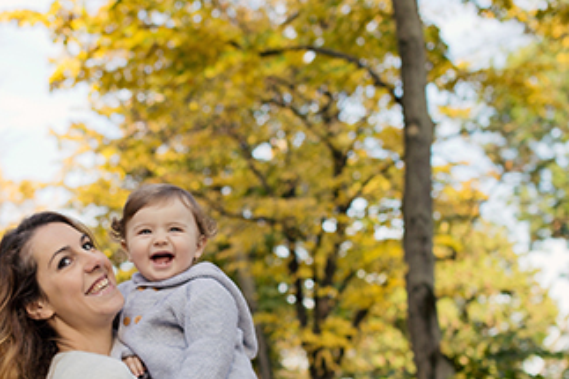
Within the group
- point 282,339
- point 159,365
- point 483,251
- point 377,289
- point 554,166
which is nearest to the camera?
point 159,365

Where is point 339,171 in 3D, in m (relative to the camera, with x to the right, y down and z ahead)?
(0.89, -0.28, 16.57)

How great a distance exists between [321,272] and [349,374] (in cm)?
349

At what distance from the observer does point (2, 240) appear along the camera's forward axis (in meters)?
2.59

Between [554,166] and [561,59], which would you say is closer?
[561,59]

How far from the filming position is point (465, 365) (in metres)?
10.9

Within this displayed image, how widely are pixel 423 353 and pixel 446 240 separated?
4099 millimetres

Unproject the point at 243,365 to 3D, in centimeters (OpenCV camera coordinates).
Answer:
(-11, 48, 263)

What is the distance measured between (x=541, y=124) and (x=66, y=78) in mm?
21916

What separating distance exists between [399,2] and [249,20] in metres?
6.50

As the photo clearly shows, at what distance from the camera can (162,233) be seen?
2.74 m

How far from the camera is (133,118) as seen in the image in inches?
703

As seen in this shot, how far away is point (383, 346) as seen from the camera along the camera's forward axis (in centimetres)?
2636

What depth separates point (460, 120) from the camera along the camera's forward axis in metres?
17.1

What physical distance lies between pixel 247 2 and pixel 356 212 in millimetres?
5226

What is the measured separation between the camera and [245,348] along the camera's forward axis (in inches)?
109

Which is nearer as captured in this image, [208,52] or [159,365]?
[159,365]

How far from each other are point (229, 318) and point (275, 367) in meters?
23.3

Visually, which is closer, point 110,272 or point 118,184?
point 110,272

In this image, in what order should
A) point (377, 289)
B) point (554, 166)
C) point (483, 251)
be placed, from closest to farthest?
1. point (377, 289)
2. point (483, 251)
3. point (554, 166)

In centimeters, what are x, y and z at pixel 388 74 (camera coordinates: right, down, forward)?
(162, -181, 1604)

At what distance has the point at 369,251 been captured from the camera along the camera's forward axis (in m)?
14.3

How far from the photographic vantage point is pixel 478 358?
11.1 m
